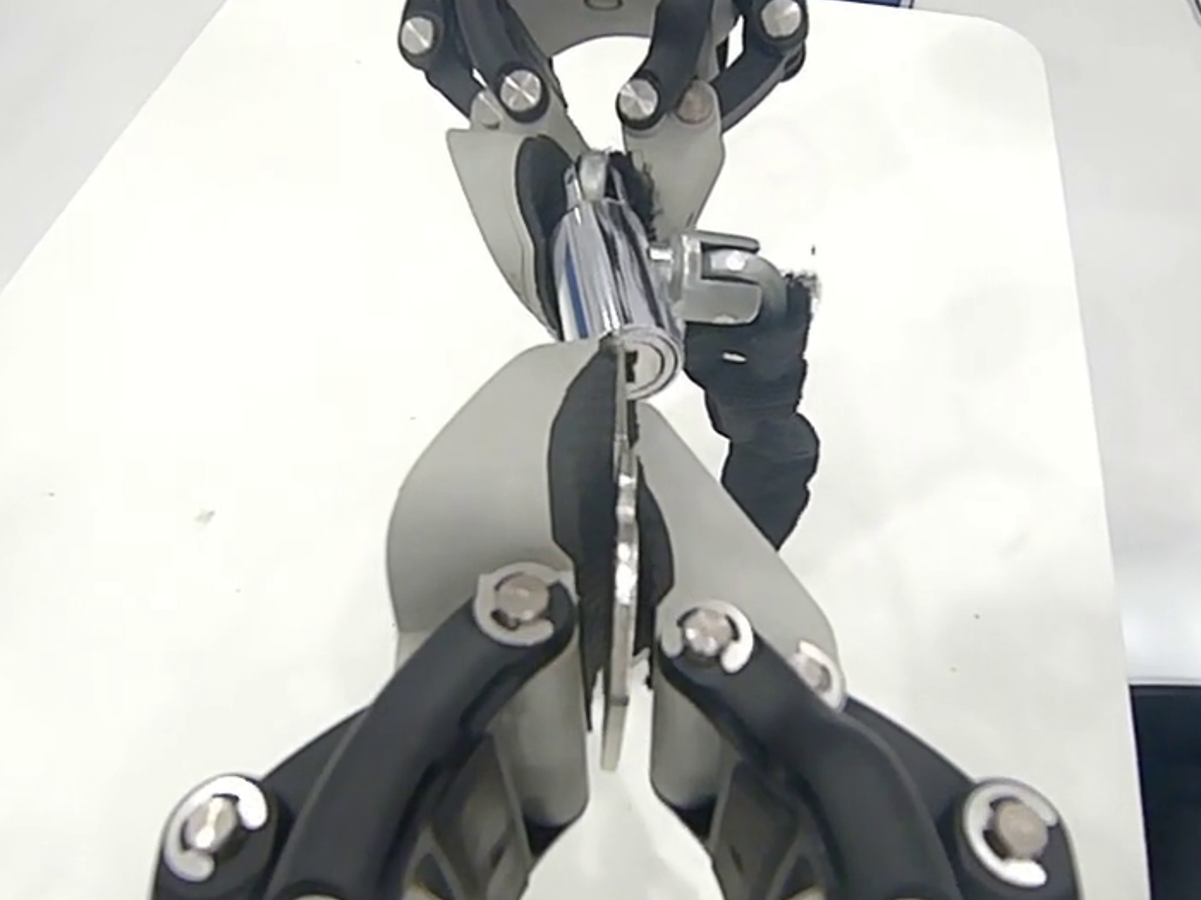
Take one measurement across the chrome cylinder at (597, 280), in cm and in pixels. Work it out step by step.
Physical size ≈ 1.8 cm
Edges: (557, 293), (655, 263)
Apparent size = √((655 - 557)² + (293 - 263)²) = 102 px
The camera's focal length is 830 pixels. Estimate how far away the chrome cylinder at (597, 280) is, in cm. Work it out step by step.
Depth = focal length · physical size / apparent size = 830 · 1.8 / 102 = 14.6 cm
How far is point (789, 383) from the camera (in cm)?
19.3
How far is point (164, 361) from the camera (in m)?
0.433
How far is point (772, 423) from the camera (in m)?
0.206
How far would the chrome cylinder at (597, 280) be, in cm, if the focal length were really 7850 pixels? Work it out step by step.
Depth = focal length · physical size / apparent size = 7850 · 1.8 / 102 = 138.5 cm
